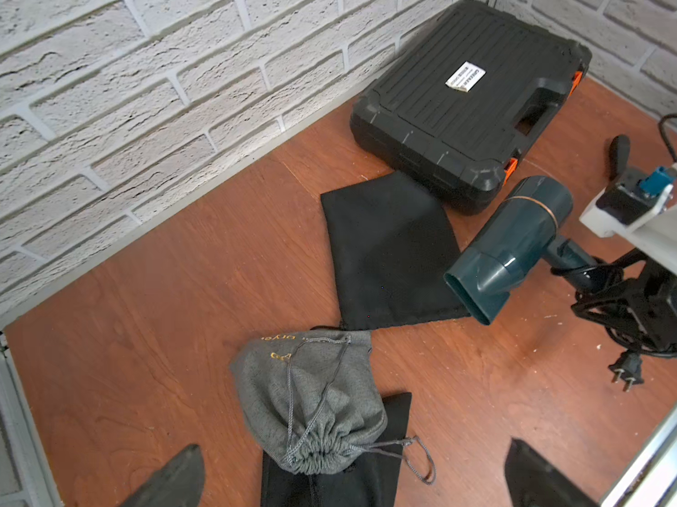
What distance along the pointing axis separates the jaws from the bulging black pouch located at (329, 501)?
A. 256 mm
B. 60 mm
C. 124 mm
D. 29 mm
C
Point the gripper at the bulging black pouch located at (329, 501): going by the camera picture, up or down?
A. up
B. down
B
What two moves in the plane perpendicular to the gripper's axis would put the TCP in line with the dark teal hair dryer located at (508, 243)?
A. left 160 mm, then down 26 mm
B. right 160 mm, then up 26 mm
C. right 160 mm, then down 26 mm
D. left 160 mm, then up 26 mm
C
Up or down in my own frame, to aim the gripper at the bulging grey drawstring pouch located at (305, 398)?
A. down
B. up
A
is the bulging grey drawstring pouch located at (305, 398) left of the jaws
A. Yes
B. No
A
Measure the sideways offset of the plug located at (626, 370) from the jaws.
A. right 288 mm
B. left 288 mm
A
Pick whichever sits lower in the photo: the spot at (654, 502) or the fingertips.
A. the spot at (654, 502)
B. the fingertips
A
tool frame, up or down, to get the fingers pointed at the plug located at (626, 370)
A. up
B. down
B
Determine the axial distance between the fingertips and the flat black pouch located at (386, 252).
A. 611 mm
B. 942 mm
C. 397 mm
C
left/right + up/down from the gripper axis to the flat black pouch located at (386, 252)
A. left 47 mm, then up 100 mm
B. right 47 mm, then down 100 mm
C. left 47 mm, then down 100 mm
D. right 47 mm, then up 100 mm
B
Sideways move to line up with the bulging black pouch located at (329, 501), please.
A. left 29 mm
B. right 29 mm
A
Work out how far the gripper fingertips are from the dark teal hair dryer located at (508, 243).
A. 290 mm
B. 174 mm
A
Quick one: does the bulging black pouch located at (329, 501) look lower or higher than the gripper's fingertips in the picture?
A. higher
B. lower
B
